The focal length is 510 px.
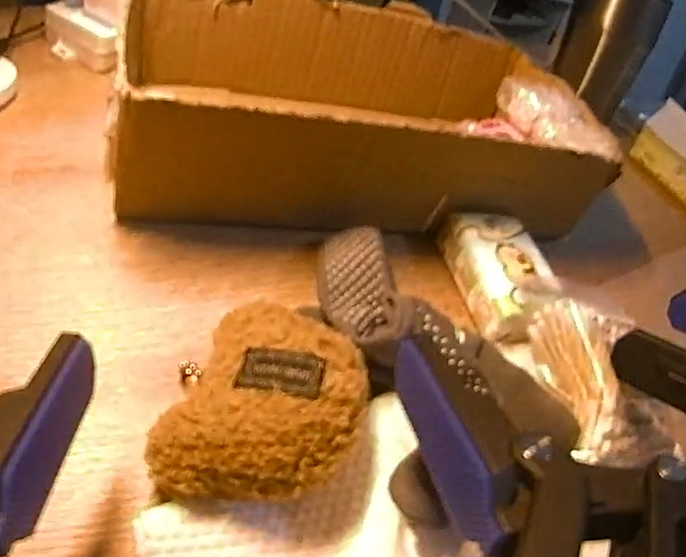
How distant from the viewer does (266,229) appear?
22.8 cm

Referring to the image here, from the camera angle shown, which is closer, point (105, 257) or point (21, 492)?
point (21, 492)

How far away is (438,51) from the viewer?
0.305 metres

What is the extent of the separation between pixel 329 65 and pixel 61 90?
0.164 metres

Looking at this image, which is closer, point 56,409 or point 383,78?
point 56,409

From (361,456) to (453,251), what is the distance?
4.50 inches

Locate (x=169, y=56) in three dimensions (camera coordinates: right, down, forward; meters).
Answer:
(-0.096, -0.125, 0.256)

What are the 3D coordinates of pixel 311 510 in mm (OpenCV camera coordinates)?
(-7, 71, 144)

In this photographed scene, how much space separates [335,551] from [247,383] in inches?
2.35

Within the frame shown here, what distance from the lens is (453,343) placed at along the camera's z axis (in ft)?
0.580

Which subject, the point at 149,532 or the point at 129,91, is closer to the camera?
the point at 149,532

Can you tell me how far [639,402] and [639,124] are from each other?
0.455m

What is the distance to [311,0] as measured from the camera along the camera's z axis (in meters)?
0.258

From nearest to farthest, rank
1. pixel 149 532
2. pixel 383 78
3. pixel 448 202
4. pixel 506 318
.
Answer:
pixel 149 532
pixel 506 318
pixel 448 202
pixel 383 78

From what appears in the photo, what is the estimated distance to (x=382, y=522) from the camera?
14.8 centimetres

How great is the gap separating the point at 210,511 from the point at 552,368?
0.482 ft

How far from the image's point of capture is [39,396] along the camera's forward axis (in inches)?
3.20

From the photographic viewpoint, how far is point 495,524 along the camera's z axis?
73mm

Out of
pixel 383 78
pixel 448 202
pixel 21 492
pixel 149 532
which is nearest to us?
pixel 21 492

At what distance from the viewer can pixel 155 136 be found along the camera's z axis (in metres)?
0.166

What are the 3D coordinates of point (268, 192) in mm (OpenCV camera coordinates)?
(-30, -35, 206)

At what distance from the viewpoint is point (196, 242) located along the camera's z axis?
0.683 feet

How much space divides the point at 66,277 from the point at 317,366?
10.4 cm
